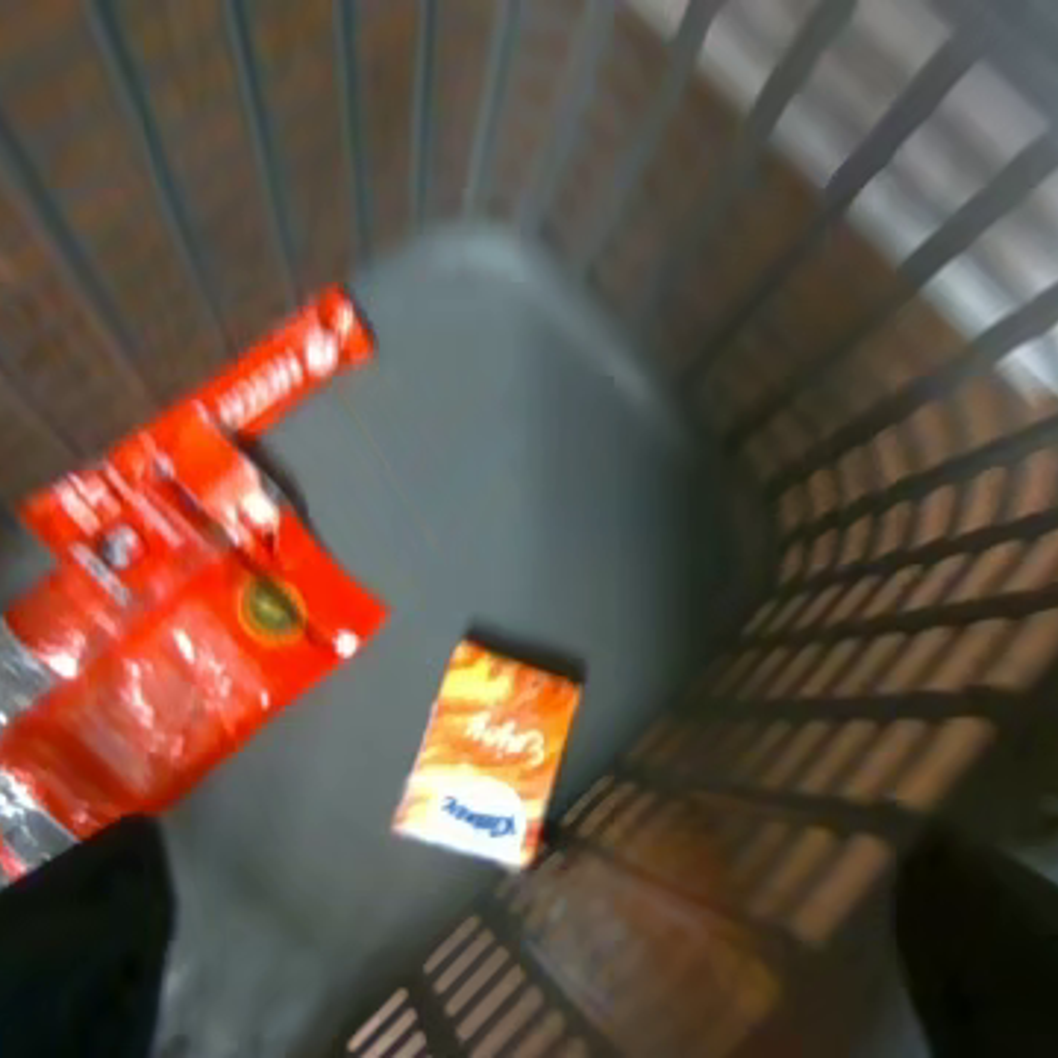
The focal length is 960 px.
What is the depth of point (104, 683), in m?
0.347
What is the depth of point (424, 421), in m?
0.417
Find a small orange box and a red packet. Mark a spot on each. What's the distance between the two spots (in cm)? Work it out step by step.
Small orange box: pixel (495, 747), depth ≈ 35.9 cm
Red packet: pixel (139, 636), depth ≈ 35.3 cm
Difference in the image plane ≈ 13.8 cm
Depth difference = 35.9 - 35.3 = 0.6 cm
Distance = √(difference in the image plane² + depth difference²) = √(13.8² + 0.6²) = 13.8 cm
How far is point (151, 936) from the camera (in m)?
0.094
